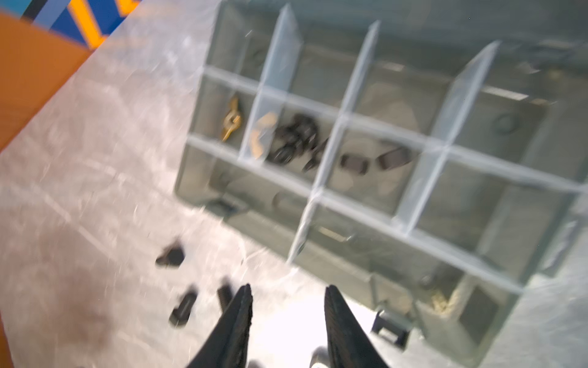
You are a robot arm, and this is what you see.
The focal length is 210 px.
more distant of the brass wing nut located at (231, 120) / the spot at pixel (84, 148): The spot at pixel (84, 148).
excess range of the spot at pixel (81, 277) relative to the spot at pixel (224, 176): 121 millimetres.
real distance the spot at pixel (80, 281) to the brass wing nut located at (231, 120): 428 millimetres.
